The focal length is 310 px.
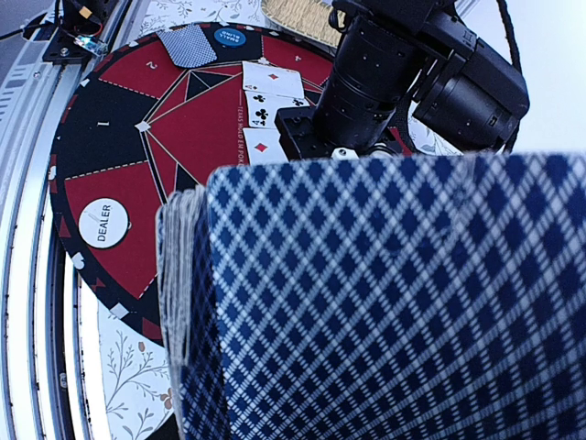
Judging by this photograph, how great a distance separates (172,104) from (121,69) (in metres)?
0.094

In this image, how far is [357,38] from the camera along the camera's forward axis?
16.9 centimetres

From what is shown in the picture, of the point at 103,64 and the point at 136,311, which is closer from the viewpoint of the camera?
the point at 136,311

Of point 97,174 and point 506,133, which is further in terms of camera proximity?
point 97,174

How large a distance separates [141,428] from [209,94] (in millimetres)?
355

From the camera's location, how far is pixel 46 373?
17.5 centimetres

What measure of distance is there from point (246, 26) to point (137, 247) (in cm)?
39.0

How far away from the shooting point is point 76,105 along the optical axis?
27.5cm

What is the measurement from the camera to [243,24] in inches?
17.11

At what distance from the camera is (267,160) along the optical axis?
33.3 centimetres

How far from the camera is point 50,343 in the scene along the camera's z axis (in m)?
0.189

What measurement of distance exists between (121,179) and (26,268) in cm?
12.5

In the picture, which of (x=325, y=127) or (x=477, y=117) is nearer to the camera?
(x=477, y=117)

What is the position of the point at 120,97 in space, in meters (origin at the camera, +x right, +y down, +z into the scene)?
(-0.199, -0.138, 0.300)

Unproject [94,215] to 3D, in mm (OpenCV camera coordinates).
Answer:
(-179, -2, 241)

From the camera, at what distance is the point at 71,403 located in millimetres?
177

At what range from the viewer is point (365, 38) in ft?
0.542

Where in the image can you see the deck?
(384, 302)
